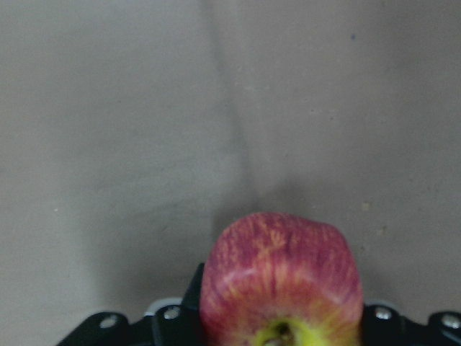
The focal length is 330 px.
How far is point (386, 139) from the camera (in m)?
0.149
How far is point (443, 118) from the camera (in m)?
0.146
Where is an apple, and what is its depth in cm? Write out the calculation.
Pixel: (282, 286)
Endpoints: (202, 279), (359, 279)
Size in the image = 359 − 202 = 157 px
Real size ≈ 5.2 cm
Distance from the camera = focal length × real size ÷ size in the image = 330 × 5.2 ÷ 157 = 10.9 cm
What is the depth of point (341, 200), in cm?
15.3
